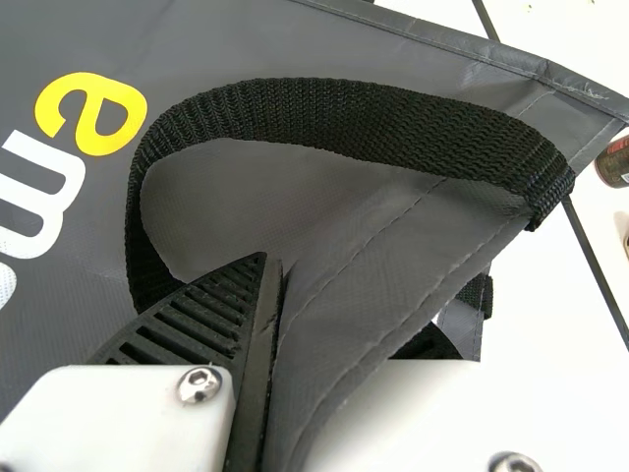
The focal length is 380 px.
In this photo, does the spot at pixel (570, 16) lie less than 290 millimetres from the point the shot was taken from? Yes or no?

No

Judging from the image, how far is the spot at pixel (501, 282) from the spot at pixel (628, 212)? No need to be exact. Tell me briefly.

Straight line: 234 millimetres.

how about the spot at pixel (586, 304), is it farther than 900 millimetres from the camera
Yes or no?

No

How far away does the spot at pixel (501, 282) sit from the point where this was shot? No need to be exact. Tell me briefly.

417 millimetres, roughly.

Can you tell if the spot at pixel (568, 251) is closer to the camera than the spot at pixel (598, 54)? Yes or no?

Yes

From the camera, how far is the spot at pixel (628, 212)? No need to be exact. Tell me briefly.

Roughly 495 millimetres.

How far back from the lens is the spot at pixel (596, 52)? No need to be exact. Tell me briefly.

Around 554 millimetres.

